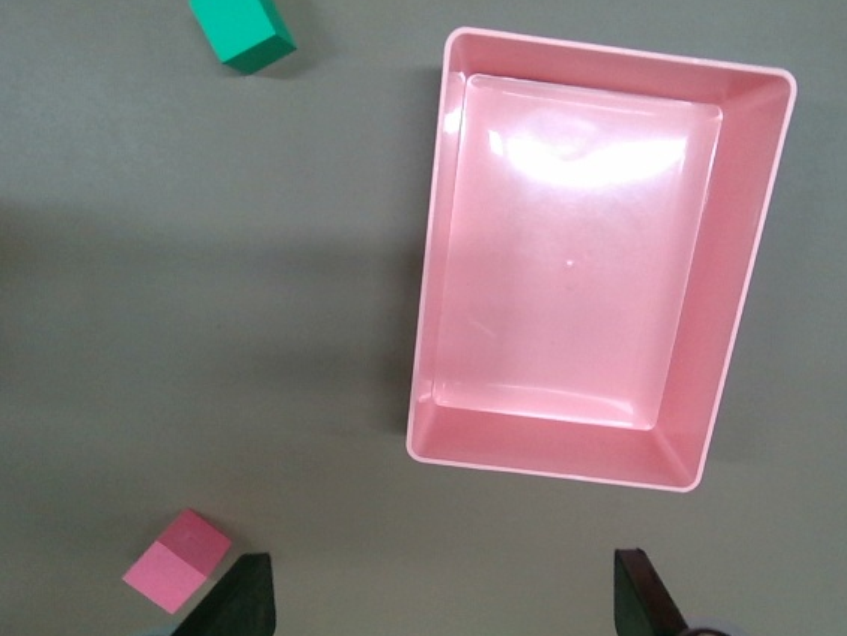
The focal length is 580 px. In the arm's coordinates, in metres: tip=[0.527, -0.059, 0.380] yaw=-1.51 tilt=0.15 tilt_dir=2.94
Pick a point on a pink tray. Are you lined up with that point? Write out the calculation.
Pink tray: pixel (603, 177)
Where the gripper would land: (482, 306)
Error right in the image ≈ 0.106 m
Error up in the image ≈ 0.114 m
Image right, in the arm's axes = (cos(yaw), sin(yaw)) = (cos(-1.51), sin(-1.51)) = (0.061, -0.998)
Image up, in the arm's axes = (-sin(yaw), cos(yaw)) = (0.998, 0.061)
Move = error right × image right + error up × image up = 0.106 × (0.061, -0.998) + 0.114 × (0.998, 0.061) = (0.120, -0.099) m
New position = tip + move = (0.527, -0.059) + (0.120, -0.099) = (0.647, -0.158) m
Length of the move = √(0.120² + (-0.099)²) = 0.156 m
Lined up (within 0.02 m)? 0.156 ≥ 0.02, so no
